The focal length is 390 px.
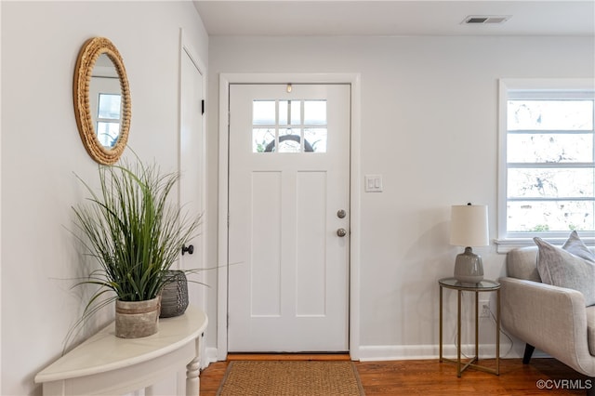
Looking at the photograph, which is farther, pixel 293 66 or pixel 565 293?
pixel 293 66

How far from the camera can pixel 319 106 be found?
282 cm

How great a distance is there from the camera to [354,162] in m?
2.77

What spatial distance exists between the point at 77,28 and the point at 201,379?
6.98ft

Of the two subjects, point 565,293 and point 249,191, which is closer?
point 565,293

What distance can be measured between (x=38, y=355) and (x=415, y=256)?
237 cm

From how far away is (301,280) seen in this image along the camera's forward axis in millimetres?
2801

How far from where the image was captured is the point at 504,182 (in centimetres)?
281

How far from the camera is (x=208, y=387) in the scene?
2346 millimetres

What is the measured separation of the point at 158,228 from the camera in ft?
3.92

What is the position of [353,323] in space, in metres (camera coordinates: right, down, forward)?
(0.40, 0.90, 2.77)

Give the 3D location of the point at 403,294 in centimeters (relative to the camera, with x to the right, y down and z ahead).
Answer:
(76, 70, 279)

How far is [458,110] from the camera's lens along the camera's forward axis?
9.21ft

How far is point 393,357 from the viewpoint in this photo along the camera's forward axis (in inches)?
109

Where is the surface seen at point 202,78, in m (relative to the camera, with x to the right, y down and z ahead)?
(-0.65, -0.81, 2.61)

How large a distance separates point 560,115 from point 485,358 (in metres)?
1.90

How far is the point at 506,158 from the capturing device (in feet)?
9.28

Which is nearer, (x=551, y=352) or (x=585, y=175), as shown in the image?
(x=551, y=352)

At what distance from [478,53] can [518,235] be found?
54.1 inches

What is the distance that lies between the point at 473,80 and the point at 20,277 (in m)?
2.91

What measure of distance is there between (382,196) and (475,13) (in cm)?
132
